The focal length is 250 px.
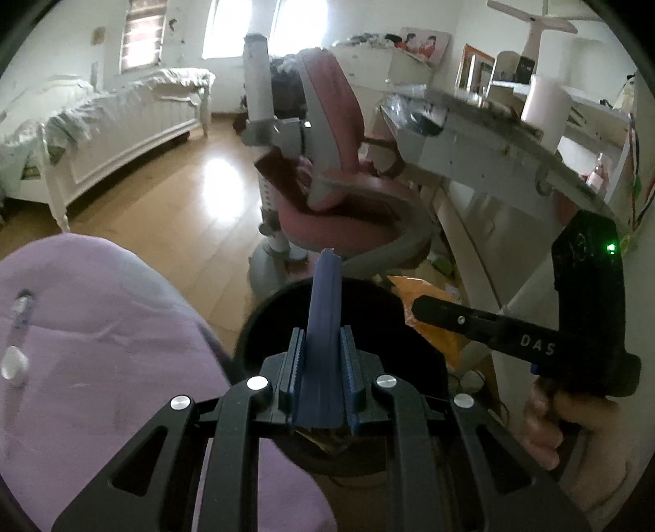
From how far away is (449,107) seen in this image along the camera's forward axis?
0.206m

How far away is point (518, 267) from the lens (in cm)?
64.2

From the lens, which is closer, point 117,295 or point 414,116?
point 117,295

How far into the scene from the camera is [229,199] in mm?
1356

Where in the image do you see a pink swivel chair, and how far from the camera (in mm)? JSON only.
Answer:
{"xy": [340, 188], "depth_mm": 438}

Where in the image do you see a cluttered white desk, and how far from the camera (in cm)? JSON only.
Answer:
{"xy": [504, 147], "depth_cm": 25.2}

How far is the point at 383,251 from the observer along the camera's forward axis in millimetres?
517

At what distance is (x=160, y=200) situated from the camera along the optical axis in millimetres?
1246

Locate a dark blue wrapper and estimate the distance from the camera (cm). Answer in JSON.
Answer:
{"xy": [324, 295], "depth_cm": 13.2}

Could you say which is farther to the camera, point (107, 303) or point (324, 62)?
point (324, 62)

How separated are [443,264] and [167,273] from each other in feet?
4.284

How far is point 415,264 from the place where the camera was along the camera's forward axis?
550mm

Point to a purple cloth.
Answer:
(102, 352)

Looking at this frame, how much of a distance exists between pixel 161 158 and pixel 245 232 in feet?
4.450

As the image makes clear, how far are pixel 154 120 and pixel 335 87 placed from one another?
1.885 m

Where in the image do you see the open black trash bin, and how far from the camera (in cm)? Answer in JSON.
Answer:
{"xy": [258, 323], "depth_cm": 32.0}

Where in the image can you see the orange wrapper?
(434, 336)

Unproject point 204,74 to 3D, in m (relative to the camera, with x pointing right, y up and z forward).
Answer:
(-1.153, 1.977, 1.699)

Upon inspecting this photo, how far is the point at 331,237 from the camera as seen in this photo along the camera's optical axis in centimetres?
56.9

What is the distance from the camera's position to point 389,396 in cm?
7.2

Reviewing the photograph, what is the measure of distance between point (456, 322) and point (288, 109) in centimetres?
262.6

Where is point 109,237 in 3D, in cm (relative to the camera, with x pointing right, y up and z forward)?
(-111.5, 19.7, 96.3)

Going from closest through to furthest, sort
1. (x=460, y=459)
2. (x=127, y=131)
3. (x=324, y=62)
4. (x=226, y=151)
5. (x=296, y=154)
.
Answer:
1. (x=460, y=459)
2. (x=324, y=62)
3. (x=296, y=154)
4. (x=127, y=131)
5. (x=226, y=151)
